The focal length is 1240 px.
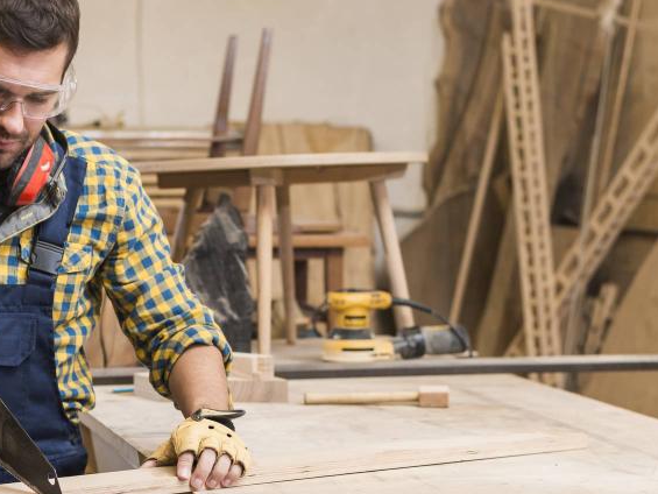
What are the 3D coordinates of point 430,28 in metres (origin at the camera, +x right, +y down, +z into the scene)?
(0.52, -1.13, 6.44)

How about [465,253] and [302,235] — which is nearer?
[302,235]

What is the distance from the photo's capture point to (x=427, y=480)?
2.11m

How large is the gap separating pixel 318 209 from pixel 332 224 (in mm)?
1169

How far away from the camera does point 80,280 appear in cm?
224

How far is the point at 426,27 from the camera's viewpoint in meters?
6.43

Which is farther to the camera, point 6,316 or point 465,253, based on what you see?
point 465,253

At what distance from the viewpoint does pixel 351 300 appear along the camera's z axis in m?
3.65

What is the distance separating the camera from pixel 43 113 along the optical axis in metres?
2.12

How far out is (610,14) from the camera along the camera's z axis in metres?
5.70

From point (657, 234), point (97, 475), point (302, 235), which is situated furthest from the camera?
point (657, 234)

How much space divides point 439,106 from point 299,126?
855mm

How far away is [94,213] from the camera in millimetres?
2261

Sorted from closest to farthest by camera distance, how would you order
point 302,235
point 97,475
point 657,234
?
point 97,475 → point 302,235 → point 657,234

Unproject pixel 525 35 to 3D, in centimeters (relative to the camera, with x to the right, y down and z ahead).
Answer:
(93, -101, 597)

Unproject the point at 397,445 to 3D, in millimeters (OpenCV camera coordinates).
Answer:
(124, 362, 2264)

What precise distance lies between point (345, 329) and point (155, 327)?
131cm

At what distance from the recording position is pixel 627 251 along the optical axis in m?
5.78

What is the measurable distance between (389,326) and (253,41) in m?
1.58

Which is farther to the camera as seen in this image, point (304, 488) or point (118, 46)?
point (118, 46)

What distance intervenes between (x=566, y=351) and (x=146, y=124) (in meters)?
2.25

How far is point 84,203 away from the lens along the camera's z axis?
7.40 feet

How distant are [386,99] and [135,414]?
151 inches
